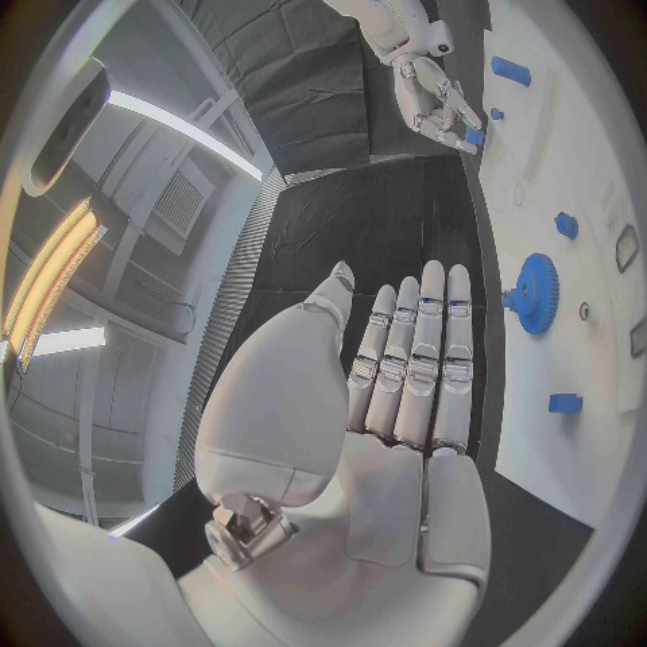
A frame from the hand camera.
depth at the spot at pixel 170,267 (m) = 1.44
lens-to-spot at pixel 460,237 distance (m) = 0.59
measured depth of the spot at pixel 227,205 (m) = 1.84
